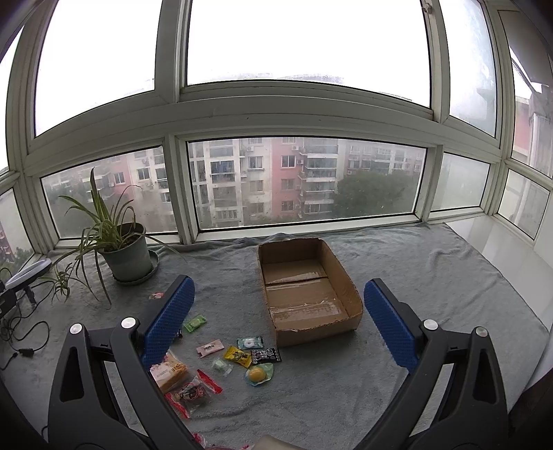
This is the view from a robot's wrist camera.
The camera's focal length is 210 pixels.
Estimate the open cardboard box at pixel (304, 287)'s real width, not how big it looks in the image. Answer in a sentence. The real width of the open cardboard box at pixel (304, 287) is roughly 19 cm.
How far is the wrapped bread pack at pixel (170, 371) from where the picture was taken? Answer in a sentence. The depth of the wrapped bread pack at pixel (170, 371) is 24 cm.
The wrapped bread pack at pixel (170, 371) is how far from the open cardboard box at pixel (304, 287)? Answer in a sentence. distance from the open cardboard box at pixel (304, 287) to the wrapped bread pack at pixel (170, 371) is roughly 34 cm
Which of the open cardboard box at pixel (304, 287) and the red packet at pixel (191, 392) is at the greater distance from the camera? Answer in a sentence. Checking the open cardboard box at pixel (304, 287) against the red packet at pixel (191, 392), the farther from the camera turns out to be the open cardboard box.
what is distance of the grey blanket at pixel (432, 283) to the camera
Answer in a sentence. The grey blanket at pixel (432, 283) appears at a camera distance of 45 cm.
